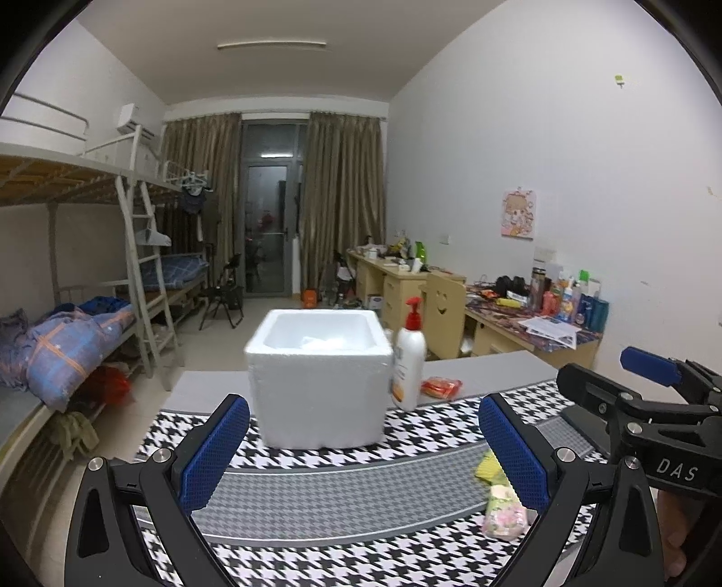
Prompt: check: width of the white foam box located at (319,367) < 8.6 cm? Return a boolean.
Response: False

Prompt: What distance separates the red-orange snack packet located at (440,388) from the white foam box located at (319,367)? Answer in a sentence.
Response: They're about 28.2 cm apart.

Prompt: Which is farther from the spot the photo was taken from, the red-orange snack packet or the white foam box located at (319,367)? Answer in a sentence.
Response: The red-orange snack packet is deeper.

